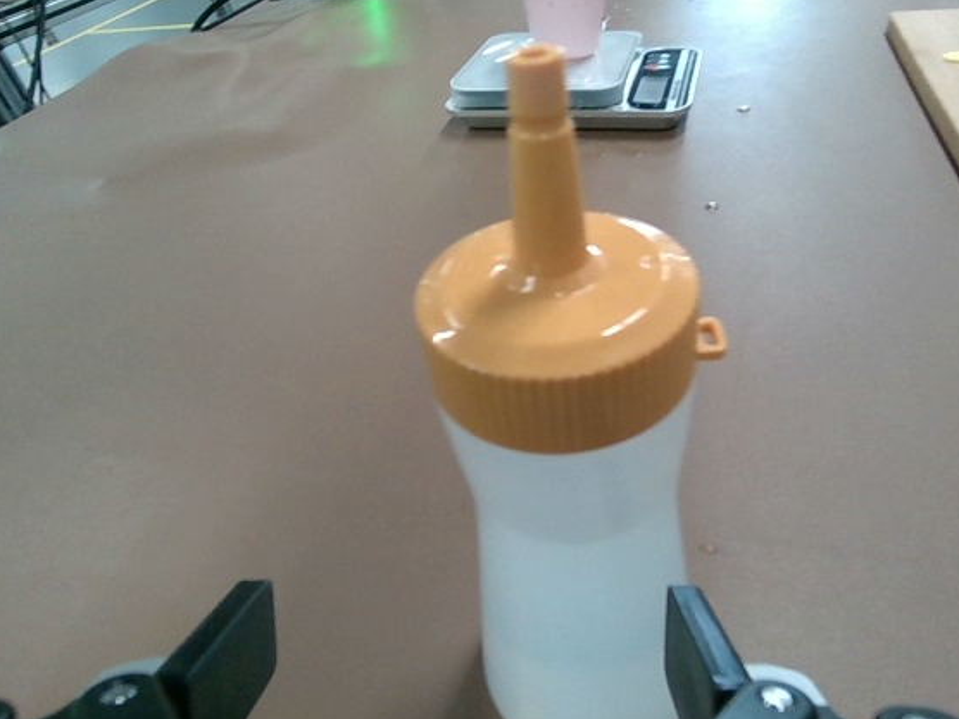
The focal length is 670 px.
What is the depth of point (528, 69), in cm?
9.7
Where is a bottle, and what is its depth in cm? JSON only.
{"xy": [563, 335], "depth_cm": 10.7}
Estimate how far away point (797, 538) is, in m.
0.25
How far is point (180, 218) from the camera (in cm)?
50.6
